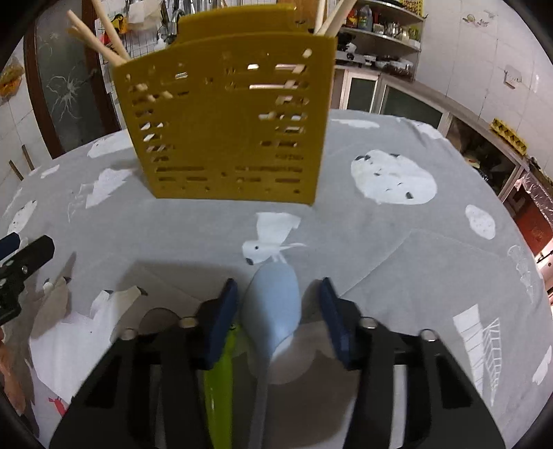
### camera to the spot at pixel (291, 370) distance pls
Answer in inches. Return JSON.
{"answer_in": 3.8}

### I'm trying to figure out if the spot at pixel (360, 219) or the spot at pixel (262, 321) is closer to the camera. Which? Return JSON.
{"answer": "spot at pixel (262, 321)"}

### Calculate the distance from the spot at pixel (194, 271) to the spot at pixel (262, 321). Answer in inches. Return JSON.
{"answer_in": 2.3}

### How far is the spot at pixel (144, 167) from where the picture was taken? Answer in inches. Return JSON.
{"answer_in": 6.0}

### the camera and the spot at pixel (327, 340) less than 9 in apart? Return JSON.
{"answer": true}

